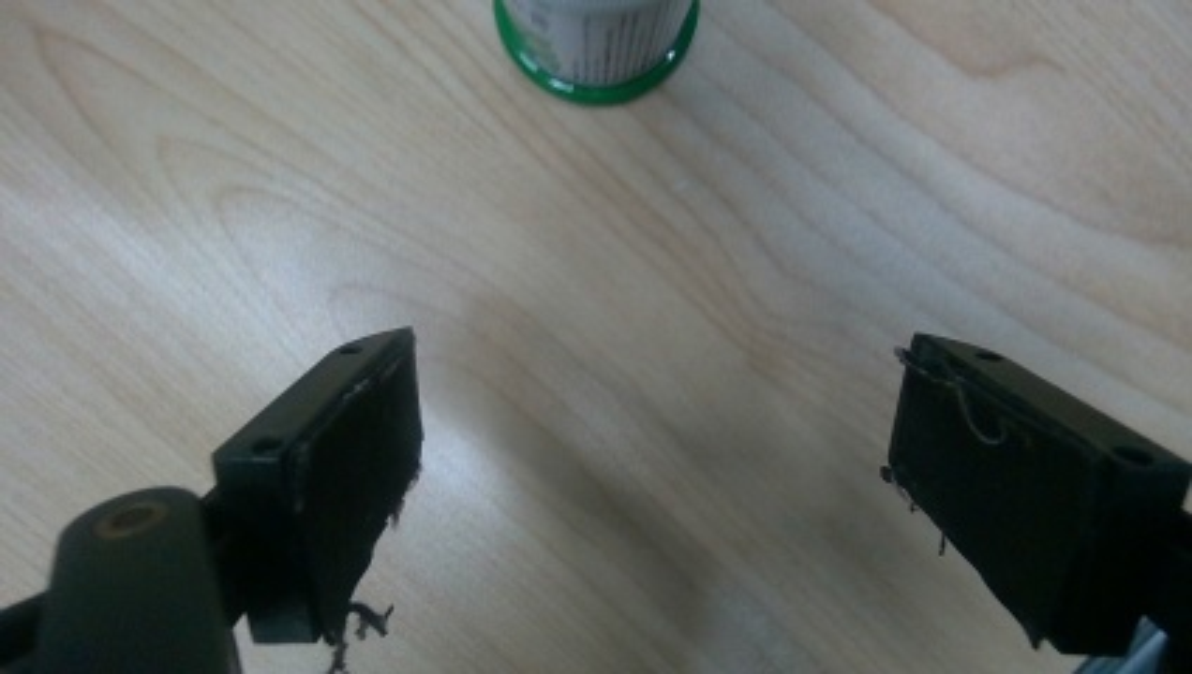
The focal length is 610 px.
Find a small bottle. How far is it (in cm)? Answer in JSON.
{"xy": [597, 49], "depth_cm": 9.9}
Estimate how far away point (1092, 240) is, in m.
0.12
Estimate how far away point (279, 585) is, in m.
0.06
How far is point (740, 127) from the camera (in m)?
0.12
